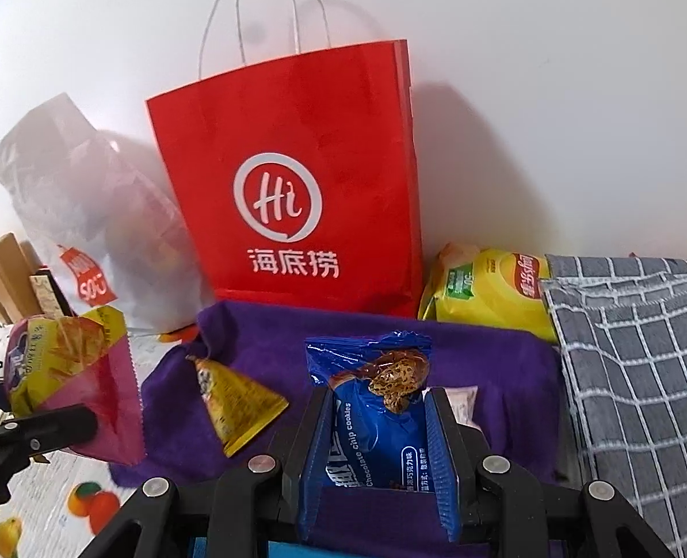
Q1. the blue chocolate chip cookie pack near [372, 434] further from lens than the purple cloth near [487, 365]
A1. no

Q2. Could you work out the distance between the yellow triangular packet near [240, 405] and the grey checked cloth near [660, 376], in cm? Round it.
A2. 37 cm

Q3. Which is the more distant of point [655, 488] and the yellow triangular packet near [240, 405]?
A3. the yellow triangular packet near [240, 405]

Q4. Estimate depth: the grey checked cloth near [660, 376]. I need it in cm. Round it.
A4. 21 cm

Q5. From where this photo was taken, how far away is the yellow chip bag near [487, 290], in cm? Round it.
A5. 32 cm

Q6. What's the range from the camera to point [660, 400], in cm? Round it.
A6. 20 cm

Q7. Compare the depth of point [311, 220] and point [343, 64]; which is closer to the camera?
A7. point [343, 64]

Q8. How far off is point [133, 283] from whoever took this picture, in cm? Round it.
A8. 35 cm

